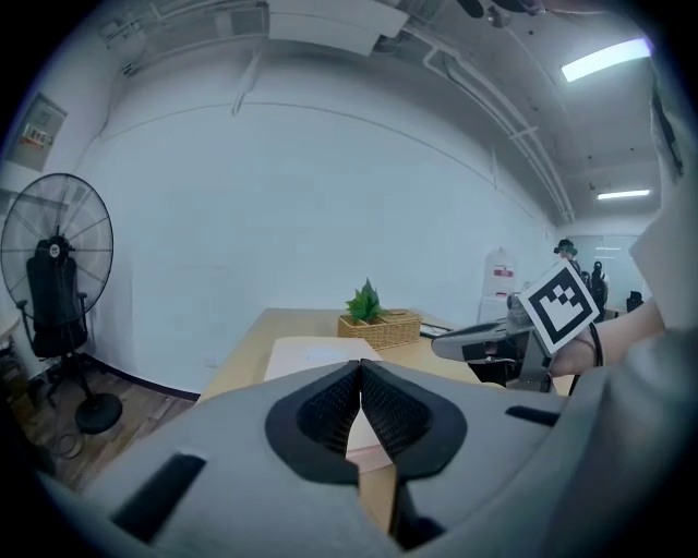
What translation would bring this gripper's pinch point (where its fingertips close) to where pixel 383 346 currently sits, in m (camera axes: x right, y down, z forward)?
(0.093, 0.171, 0.415)

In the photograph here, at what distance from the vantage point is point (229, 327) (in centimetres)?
83.7

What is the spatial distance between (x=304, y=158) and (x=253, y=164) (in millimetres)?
315

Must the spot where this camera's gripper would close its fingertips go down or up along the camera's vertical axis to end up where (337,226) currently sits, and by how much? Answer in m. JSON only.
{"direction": "up", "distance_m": 0.378}

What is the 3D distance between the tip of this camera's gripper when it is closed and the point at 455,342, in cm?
14.2

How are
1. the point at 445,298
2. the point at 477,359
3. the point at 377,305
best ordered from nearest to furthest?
the point at 477,359 → the point at 377,305 → the point at 445,298

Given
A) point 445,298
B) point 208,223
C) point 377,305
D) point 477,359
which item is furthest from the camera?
point 445,298

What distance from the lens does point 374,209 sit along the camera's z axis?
1034mm

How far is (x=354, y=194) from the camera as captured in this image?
98.5 cm

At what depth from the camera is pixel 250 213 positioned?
819 millimetres

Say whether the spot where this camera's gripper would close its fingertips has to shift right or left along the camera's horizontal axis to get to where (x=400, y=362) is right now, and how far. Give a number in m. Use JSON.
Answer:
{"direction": "right", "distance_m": 0.133}

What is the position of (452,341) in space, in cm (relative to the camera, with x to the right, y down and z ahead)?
(12.7, 8.0, 18.6)

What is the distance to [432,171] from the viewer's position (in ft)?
3.773

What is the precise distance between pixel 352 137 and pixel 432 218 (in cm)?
83.8

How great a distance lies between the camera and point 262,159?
2.608ft

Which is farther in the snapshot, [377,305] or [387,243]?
[387,243]

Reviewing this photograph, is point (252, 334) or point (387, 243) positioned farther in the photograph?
point (387, 243)

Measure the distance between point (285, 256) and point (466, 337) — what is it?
0.924 m

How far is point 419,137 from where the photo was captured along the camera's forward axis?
1.092 m

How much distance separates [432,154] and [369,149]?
0.615m

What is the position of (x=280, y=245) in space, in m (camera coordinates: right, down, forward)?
(-0.413, -0.192, 0.890)

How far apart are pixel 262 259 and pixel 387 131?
1.306m

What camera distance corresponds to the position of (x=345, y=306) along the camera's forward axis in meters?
1.031

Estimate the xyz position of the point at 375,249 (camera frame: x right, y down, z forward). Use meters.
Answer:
(0.148, -0.198, 1.061)

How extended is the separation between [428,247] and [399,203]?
399 millimetres

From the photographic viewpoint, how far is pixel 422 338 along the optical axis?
622 mm

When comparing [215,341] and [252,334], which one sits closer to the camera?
[252,334]
